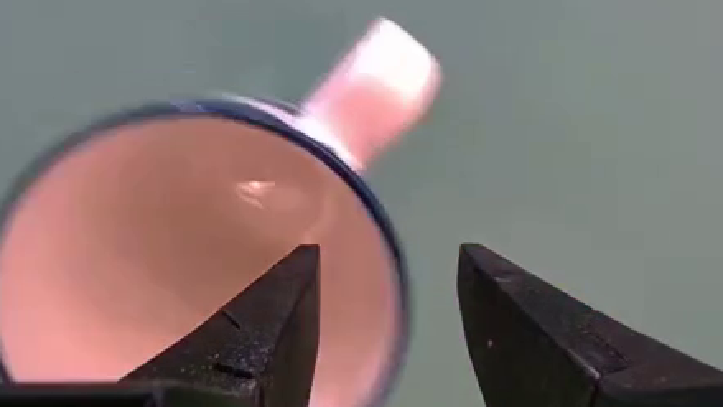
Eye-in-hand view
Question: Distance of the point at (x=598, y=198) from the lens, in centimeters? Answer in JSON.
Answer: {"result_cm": 22.4}

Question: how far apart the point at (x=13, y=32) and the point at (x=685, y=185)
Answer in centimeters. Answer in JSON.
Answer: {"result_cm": 27.7}

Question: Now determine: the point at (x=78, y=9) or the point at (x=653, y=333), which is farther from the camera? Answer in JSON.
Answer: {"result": "point at (x=653, y=333)"}

